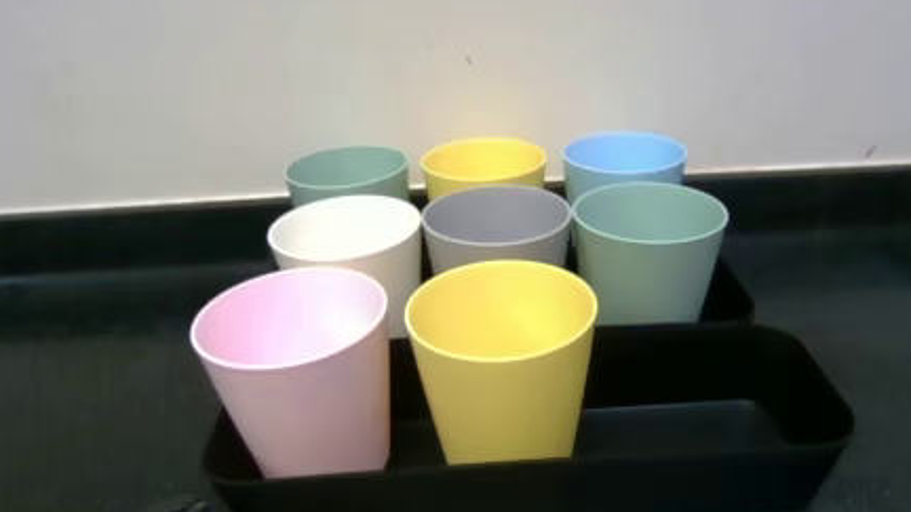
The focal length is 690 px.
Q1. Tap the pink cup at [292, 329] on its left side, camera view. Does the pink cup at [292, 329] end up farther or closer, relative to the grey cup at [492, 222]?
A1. closer

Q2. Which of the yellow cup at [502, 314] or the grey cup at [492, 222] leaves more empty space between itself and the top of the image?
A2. the yellow cup

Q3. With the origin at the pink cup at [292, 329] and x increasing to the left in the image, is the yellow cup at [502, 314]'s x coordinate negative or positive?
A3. negative

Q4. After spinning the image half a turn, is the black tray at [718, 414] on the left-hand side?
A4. yes

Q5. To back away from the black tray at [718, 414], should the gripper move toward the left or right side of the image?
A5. left

